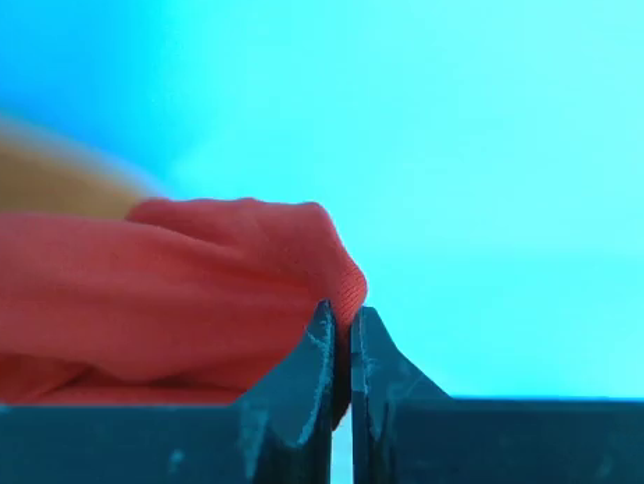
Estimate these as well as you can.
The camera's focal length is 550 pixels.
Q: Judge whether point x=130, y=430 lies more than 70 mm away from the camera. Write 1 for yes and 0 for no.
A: 0
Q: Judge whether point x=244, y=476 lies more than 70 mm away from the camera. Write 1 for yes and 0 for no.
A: 0
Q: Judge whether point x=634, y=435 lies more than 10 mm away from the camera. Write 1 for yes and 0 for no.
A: 1
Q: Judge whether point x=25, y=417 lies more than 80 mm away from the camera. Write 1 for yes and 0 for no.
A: 0
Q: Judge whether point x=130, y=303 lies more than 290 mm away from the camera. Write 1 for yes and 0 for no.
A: 0
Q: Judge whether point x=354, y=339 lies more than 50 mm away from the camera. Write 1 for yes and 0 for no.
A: 1
